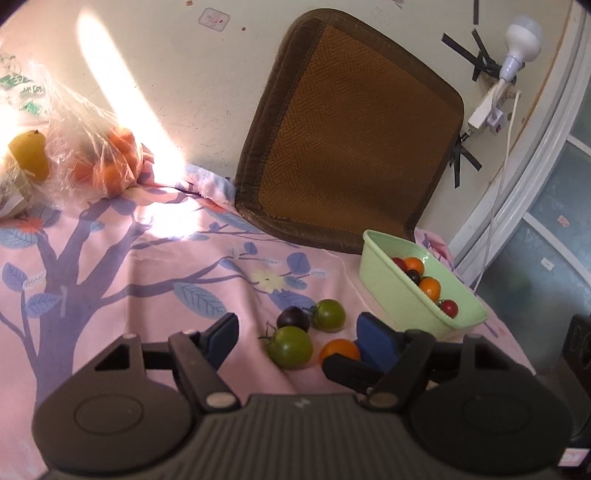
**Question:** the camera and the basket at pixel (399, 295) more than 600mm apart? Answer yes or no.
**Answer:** no

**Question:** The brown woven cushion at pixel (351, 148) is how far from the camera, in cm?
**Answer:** approx. 39.1cm

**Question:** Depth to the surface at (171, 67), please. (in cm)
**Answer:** approx. 24.3cm

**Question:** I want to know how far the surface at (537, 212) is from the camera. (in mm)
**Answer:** approx. 523mm

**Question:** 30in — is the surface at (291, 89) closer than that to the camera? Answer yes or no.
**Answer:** yes

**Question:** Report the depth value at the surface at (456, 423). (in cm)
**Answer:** approx. 4.6cm

